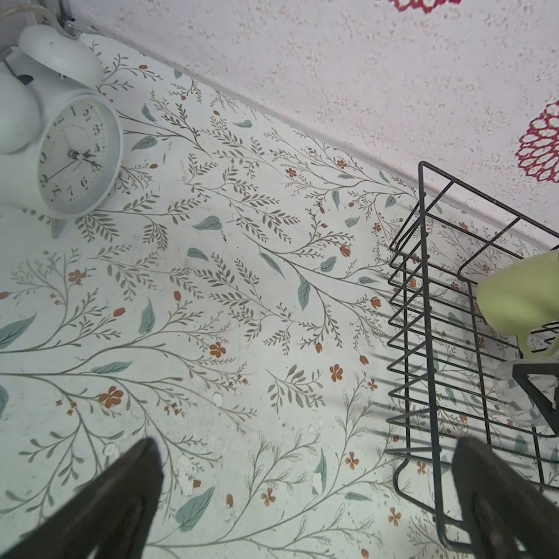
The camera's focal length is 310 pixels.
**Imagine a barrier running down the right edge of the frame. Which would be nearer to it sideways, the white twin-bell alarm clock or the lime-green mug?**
The lime-green mug

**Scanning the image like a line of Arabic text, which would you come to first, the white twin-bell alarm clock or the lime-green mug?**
The lime-green mug

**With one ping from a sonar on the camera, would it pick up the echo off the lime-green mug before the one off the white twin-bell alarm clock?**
No

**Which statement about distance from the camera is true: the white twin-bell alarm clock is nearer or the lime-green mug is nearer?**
The white twin-bell alarm clock is nearer

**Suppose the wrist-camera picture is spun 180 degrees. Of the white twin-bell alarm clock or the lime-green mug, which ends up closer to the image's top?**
The lime-green mug

